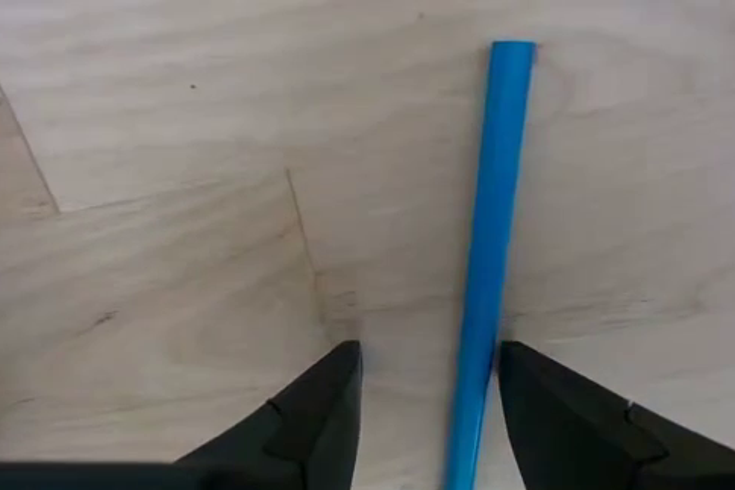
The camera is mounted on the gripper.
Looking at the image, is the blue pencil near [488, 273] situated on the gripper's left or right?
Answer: Right.
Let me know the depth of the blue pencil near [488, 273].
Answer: 9.7cm.
